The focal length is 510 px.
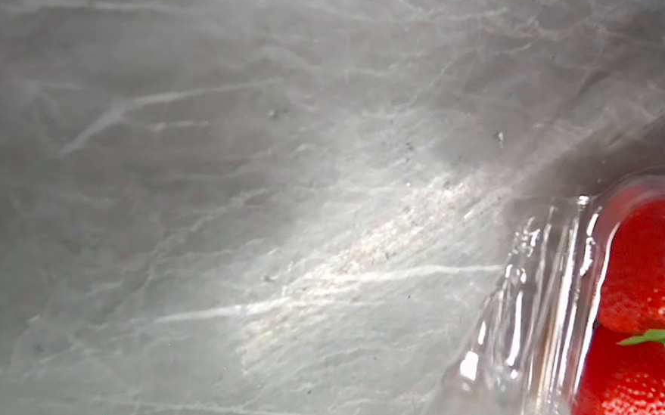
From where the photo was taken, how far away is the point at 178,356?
13.3 cm

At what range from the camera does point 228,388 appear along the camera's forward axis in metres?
0.140

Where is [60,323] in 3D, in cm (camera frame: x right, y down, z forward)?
(-5.9, 2.5, 12.4)

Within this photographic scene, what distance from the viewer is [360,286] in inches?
5.43

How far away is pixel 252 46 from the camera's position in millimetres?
112

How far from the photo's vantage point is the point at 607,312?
139 mm

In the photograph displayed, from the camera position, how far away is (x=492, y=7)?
0.119 metres

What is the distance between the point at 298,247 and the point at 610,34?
0.098 metres

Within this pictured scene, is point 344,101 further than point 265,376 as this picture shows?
No

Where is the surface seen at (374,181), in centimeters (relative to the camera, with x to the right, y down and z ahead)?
(1.1, -0.6, 12.8)

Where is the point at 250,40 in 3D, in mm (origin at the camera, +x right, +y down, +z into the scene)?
(-16, -32, 111)

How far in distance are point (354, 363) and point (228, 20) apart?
0.296 feet

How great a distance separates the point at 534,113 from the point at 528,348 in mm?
76

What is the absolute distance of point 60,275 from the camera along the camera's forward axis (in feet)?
0.393

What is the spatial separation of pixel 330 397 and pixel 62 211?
3.22 inches

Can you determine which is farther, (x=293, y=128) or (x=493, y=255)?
(x=493, y=255)

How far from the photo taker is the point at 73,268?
120 mm

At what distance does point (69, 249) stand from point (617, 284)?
14.0cm

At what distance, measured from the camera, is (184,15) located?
107 mm

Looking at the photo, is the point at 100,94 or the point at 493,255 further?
the point at 493,255
